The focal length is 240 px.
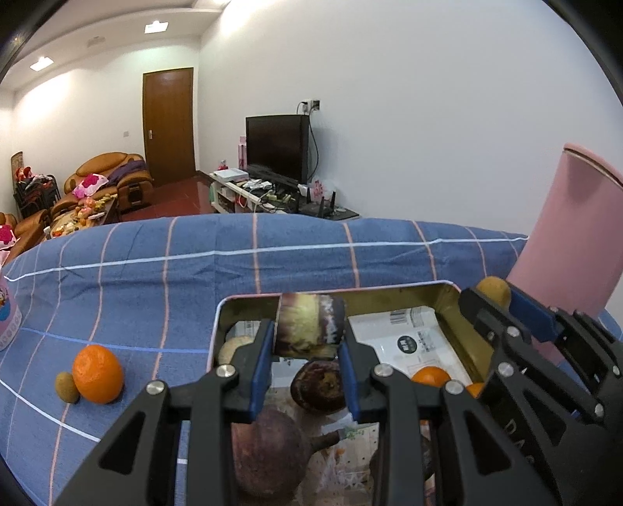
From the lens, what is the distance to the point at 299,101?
4.547 feet

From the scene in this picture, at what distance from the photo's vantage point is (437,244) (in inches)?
9.32

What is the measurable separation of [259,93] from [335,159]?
1.141 metres

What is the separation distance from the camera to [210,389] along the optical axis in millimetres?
66

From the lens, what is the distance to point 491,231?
272mm

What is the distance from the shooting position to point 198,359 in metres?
0.166

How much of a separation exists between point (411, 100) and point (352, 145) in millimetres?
445

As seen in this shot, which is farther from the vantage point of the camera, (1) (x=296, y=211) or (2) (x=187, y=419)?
(1) (x=296, y=211)

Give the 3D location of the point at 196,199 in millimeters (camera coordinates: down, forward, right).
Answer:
(-879, 2826, -1419)

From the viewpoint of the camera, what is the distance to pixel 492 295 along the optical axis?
102 mm

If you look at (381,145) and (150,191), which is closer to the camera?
(381,145)

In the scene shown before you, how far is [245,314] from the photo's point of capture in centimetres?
17.7

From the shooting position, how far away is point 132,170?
8.003 ft

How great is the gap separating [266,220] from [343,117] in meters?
1.268

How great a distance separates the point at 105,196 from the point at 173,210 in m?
0.987

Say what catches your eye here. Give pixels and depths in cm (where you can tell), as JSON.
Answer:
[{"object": "small brown fruit", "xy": [67, 386]}, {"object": "tin tray", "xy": [454, 296], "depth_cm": 18.5}, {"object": "table", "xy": [156, 296], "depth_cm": 19.4}]

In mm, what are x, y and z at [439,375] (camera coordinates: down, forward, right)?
(73, 129, 90)

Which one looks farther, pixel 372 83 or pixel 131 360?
pixel 372 83
